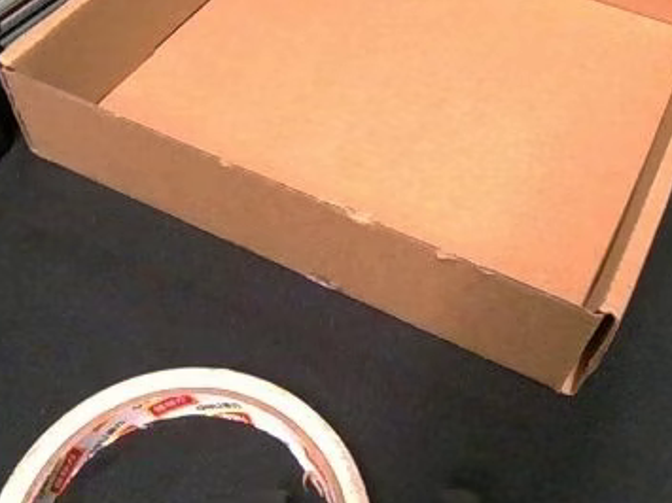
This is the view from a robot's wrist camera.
Checking the white tape @ (91, 464) against the spot at pixel (84, 180), the farther from the camera turns out to be the spot at pixel (84, 180).
distance from the spot at pixel (131, 311) to the white tape @ (91, 464) is roughly 49 mm
Along the camera's viewing axis, the spot at pixel (595, 301) is 197 mm out.
Taking depth into account, the spot at pixel (631, 454) and the spot at pixel (48, 348) are 165 mm apart.
Judging by eye, the spot at pixel (582, 375) is 198 mm from the camera.
From where the picture was taken, the spot at pixel (631, 454) is about 195 mm away.
Seen from the camera, of the spot at pixel (555, 485) and the spot at pixel (131, 311) the further one is the spot at pixel (131, 311).
The distance between the camera and the spot at pixel (48, 348) comes out to 214 mm.
